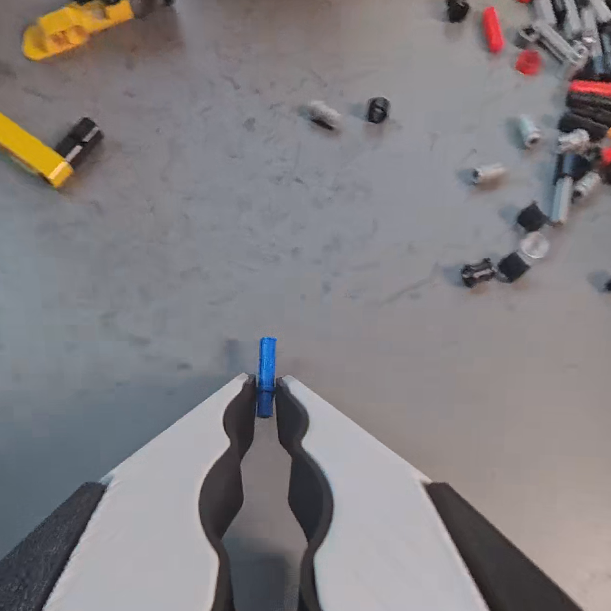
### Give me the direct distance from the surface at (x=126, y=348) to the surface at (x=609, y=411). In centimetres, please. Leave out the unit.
15.5

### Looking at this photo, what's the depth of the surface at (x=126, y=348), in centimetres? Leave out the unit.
16.0

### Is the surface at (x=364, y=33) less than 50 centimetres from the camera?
yes

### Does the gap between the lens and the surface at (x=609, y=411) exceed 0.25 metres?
no

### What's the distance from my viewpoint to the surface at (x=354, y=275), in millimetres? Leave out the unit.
180

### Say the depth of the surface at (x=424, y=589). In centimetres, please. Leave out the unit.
6.8

